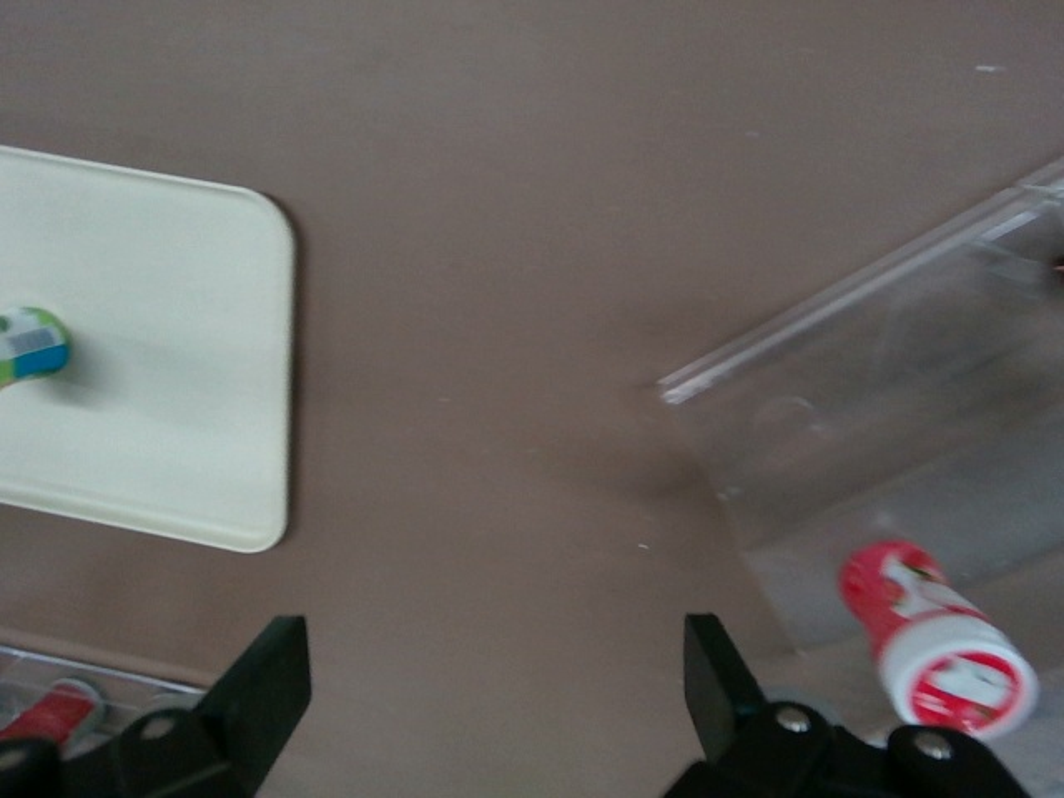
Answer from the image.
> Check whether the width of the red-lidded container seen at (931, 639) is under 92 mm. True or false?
true
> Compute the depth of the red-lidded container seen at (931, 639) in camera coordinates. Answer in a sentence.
The camera sees the red-lidded container seen at (931, 639) at a depth of 268 mm.
